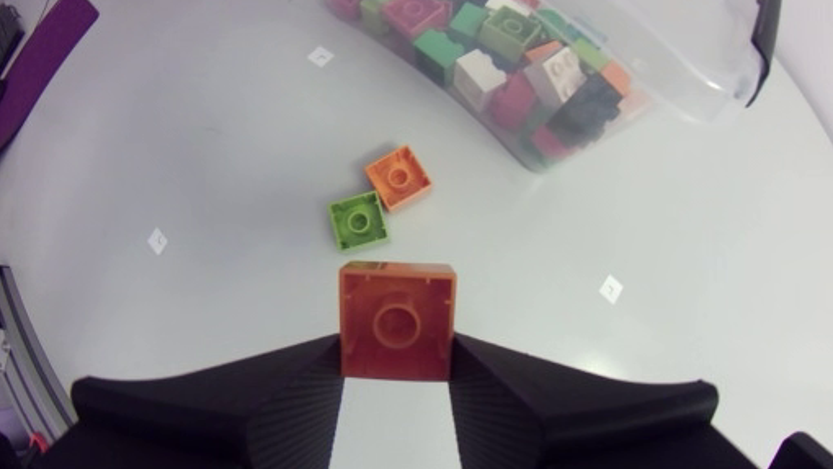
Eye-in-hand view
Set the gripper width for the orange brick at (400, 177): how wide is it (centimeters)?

Around 3cm across.

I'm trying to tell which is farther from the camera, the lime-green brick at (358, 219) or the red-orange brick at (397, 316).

I think the lime-green brick.

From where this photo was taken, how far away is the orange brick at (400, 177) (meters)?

Looks like 0.24m.

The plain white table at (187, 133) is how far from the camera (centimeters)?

The camera is 27cm from the plain white table at (187, 133).

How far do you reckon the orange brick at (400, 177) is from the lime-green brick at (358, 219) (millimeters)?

About 39mm.

